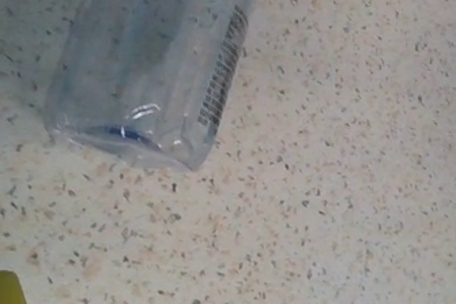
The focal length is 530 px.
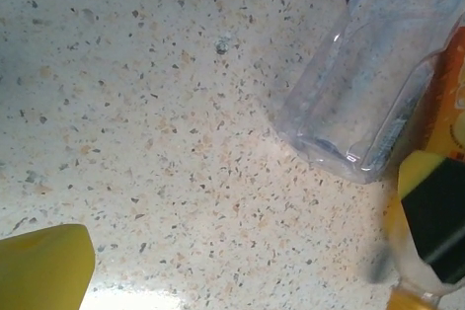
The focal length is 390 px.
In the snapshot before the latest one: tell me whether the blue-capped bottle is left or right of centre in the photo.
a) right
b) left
b
